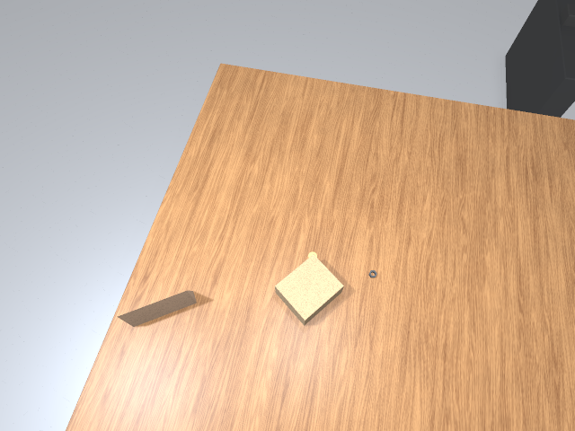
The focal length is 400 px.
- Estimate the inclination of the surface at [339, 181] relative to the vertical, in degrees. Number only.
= 90
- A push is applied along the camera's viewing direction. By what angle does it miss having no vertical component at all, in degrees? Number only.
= 63
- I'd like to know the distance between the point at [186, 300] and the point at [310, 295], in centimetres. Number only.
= 27.0
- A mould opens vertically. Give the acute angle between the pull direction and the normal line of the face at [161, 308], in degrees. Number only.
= 90
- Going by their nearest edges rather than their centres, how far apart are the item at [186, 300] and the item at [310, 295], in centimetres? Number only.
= 18.1
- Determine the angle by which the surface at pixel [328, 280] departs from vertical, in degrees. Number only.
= 90
